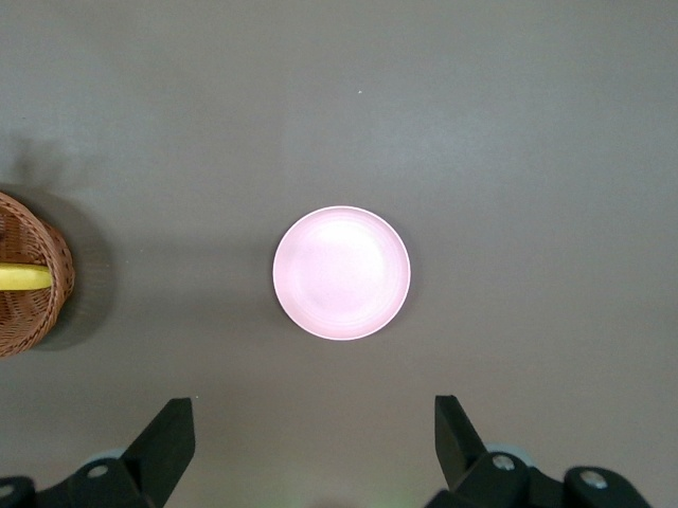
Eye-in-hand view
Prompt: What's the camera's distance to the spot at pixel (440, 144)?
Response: 575 millimeters.

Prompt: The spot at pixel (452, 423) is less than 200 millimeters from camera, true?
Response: Yep.

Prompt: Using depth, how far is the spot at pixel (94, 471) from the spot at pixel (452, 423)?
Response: 99 millimeters.

